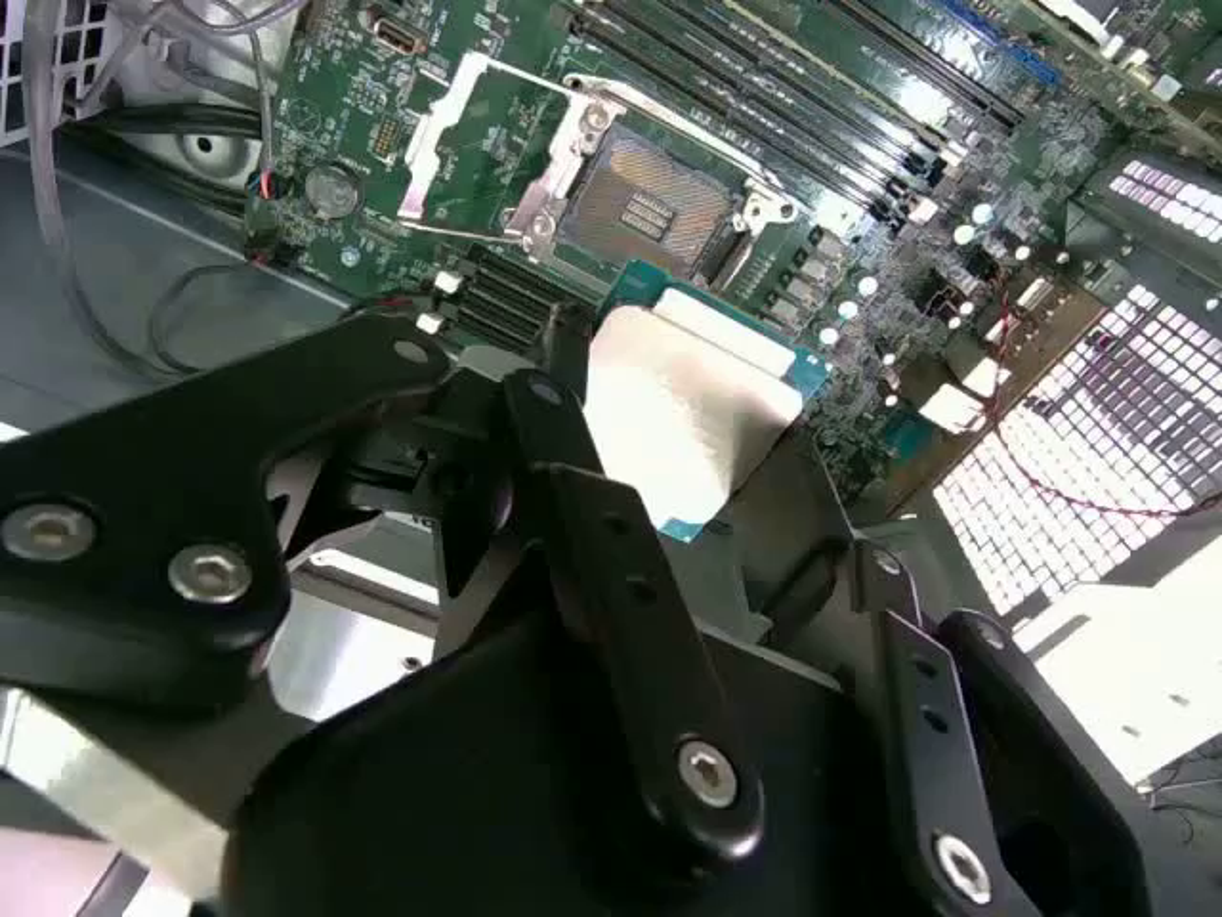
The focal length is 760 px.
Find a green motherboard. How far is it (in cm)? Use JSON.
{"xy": [837, 163], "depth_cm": 28.7}
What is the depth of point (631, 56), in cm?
26.7
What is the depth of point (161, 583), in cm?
6.2
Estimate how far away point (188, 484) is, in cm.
7.1
